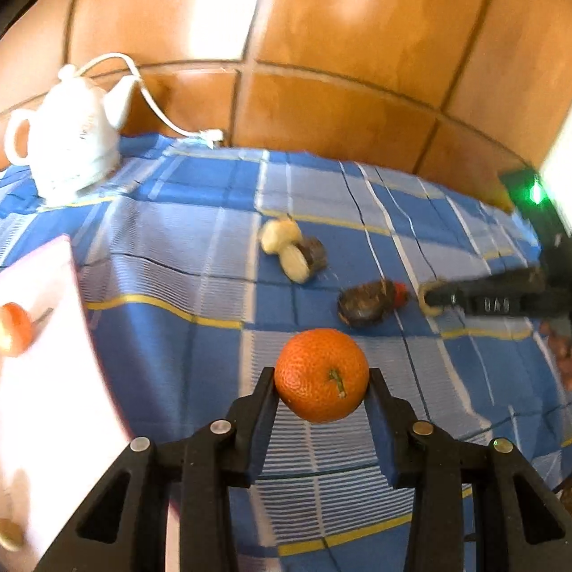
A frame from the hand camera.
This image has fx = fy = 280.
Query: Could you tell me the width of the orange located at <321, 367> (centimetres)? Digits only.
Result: 3.7
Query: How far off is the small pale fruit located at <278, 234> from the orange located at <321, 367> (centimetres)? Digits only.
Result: 16.5
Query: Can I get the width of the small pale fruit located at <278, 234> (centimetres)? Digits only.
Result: 3.8
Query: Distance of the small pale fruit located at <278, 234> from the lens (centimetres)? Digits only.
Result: 23.7
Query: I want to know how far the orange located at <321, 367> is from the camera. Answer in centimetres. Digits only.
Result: 10.0
